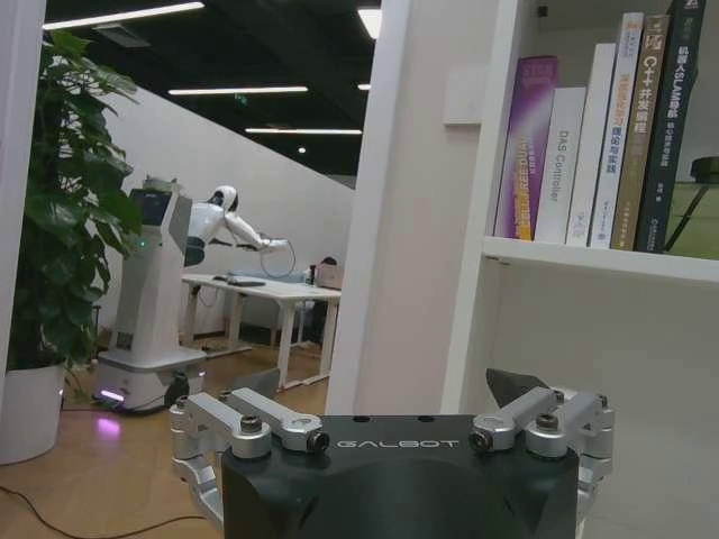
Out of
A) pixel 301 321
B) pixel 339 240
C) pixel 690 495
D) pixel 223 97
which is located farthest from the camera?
pixel 223 97

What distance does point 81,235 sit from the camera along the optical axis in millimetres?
1929

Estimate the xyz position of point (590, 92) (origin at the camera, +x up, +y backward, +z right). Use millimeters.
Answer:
(185, -447, 236)

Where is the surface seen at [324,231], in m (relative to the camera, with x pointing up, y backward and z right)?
(0.529, -5.510, -0.431)

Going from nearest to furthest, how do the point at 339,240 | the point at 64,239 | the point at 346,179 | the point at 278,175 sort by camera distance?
the point at 64,239
the point at 278,175
the point at 339,240
the point at 346,179

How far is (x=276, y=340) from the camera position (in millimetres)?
4354

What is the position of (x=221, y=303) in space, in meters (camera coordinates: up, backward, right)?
(-0.279, -4.227, -1.305)

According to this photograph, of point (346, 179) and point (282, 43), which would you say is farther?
point (346, 179)

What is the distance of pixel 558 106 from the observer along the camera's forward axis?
1.525ft

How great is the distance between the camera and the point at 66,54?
5.898ft

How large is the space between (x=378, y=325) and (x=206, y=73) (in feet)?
21.870

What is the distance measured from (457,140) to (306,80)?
219.16 inches

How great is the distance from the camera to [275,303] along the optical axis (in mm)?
4307

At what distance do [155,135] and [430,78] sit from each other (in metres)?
3.466

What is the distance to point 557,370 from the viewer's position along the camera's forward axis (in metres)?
0.622

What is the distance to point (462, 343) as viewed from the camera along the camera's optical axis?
440 millimetres

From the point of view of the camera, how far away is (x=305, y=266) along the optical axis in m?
5.207

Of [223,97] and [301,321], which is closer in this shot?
[301,321]

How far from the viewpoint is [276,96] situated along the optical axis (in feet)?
21.213

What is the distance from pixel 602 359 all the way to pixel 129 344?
2440mm

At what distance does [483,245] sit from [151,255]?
7.607ft

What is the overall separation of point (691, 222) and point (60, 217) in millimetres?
1829
